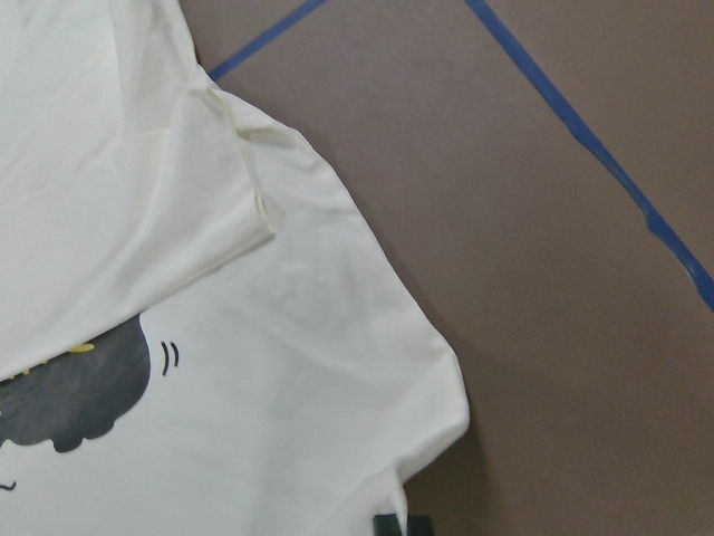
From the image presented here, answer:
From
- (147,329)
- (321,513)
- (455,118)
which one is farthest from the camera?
(147,329)

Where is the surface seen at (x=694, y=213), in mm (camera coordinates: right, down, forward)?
(182, -28, 279)

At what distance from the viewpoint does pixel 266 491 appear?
0.30 metres

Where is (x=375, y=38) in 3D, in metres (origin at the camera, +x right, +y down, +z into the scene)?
(0.012, -0.156, 0.353)

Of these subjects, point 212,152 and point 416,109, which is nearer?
point 416,109

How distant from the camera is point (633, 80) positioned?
30.2 cm

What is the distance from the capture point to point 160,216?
36.3cm

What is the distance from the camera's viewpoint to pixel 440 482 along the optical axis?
0.927 feet

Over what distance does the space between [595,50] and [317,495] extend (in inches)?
12.21

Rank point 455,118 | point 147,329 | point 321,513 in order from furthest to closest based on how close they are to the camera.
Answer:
1. point 147,329
2. point 455,118
3. point 321,513

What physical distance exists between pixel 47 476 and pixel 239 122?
0.27m

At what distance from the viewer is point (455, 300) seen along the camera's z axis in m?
0.30

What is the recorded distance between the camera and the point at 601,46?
0.31 meters

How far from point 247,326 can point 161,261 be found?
82 mm

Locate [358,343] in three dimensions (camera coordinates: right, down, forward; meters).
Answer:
(0.000, 0.046, 0.305)

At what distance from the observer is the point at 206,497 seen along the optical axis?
31.1 cm

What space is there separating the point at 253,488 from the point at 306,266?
136 mm

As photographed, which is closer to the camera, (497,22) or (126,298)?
(497,22)

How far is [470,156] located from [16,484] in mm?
370

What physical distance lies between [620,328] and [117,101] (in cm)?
38.6

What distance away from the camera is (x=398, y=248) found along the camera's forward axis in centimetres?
31.8

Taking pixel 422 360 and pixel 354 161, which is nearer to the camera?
pixel 422 360

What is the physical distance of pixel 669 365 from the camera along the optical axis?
26.7 cm
